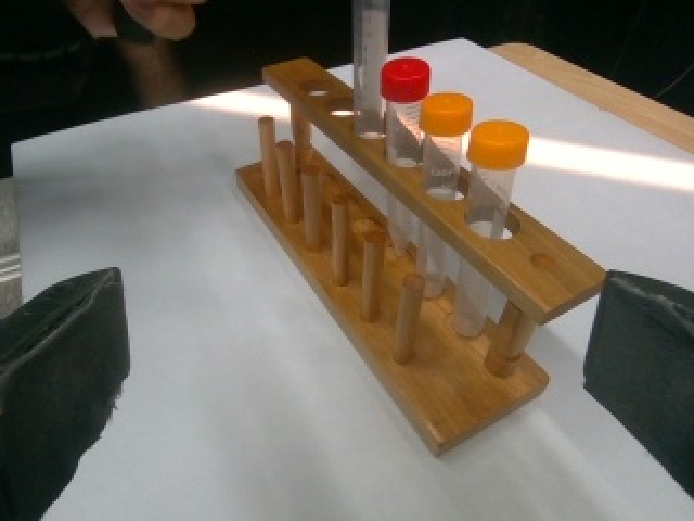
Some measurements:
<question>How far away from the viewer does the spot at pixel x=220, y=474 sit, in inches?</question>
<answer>around 8.2 inches</answer>
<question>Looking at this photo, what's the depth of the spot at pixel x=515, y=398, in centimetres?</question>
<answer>around 22.5 centimetres</answer>
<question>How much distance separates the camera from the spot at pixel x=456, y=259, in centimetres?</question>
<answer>around 30.9 centimetres</answer>
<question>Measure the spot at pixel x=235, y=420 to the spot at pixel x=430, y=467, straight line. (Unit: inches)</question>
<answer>around 3.7 inches</answer>
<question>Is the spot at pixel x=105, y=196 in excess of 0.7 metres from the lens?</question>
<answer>no</answer>
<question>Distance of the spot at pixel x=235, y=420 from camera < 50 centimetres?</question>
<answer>yes</answer>
